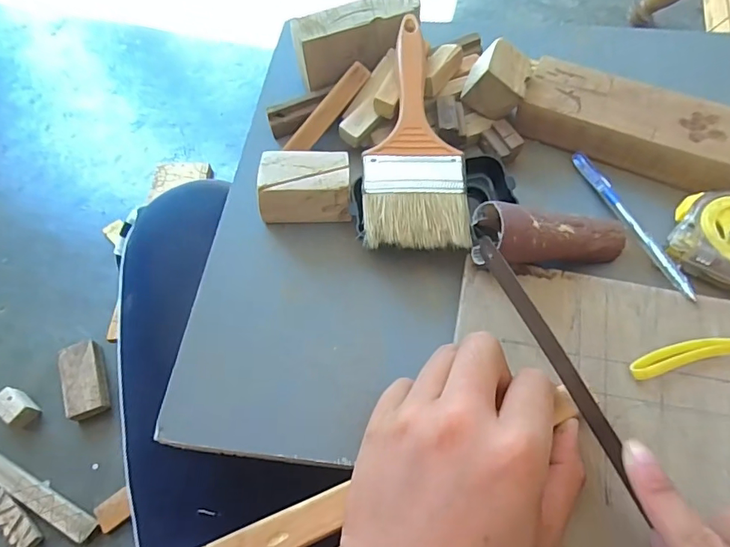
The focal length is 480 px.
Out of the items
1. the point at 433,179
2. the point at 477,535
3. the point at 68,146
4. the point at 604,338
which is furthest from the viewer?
the point at 68,146

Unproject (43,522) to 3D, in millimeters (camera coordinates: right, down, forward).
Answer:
(-480, 372, 720)

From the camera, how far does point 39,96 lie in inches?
45.90

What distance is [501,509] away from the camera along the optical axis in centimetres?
18.5

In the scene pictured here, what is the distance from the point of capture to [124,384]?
1.247ft

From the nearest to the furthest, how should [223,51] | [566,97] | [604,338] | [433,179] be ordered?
[604,338] → [433,179] → [566,97] → [223,51]

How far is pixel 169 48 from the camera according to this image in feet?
4.217

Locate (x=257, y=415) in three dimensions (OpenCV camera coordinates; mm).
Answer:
(-69, 91, 309)

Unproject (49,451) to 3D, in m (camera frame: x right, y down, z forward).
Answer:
(-0.503, 0.284, 0.771)

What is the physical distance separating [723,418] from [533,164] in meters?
0.207

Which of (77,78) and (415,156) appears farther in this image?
(77,78)

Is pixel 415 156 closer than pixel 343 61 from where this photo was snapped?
Yes

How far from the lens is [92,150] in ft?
3.570

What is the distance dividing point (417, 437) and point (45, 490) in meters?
0.783

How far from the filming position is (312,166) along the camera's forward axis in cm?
33.0

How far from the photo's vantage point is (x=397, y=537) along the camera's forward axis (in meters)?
0.194

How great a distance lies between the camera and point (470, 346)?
0.228 meters

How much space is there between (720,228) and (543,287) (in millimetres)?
122

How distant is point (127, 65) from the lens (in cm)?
121.3

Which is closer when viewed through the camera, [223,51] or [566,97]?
[566,97]

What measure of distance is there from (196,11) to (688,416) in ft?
5.191

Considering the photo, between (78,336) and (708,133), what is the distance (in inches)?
36.52

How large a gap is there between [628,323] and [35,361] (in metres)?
0.943
